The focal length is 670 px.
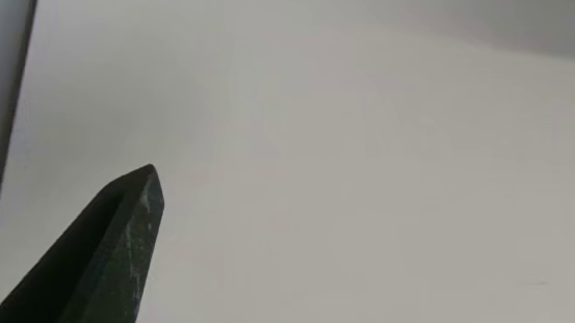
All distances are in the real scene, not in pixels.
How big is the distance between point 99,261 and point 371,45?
0.983ft

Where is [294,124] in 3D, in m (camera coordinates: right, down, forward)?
(0.005, -0.020, 0.366)

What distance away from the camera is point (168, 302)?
34.5 centimetres

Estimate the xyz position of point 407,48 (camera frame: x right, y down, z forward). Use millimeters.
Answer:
(68, -63, 376)

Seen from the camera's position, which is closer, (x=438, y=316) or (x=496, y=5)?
(x=438, y=316)

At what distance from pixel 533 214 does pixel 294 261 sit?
13.3cm

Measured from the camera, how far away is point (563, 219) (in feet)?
1.164

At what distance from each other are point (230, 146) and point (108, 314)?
26.7cm

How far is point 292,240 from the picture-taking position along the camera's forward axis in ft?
1.156

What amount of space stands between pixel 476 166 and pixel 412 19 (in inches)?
3.59

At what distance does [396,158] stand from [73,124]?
0.562 feet

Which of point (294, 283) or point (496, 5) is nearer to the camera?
point (294, 283)

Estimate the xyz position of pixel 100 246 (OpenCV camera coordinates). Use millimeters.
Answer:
(-27, 13, 100)

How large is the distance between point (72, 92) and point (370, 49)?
0.529 ft

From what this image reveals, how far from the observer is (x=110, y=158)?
361mm

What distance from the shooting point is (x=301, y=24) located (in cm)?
37.9

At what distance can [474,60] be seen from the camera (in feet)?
1.231

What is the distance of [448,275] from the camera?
1.142ft

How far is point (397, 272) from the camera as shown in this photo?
348 millimetres

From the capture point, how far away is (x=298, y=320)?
34.3 cm
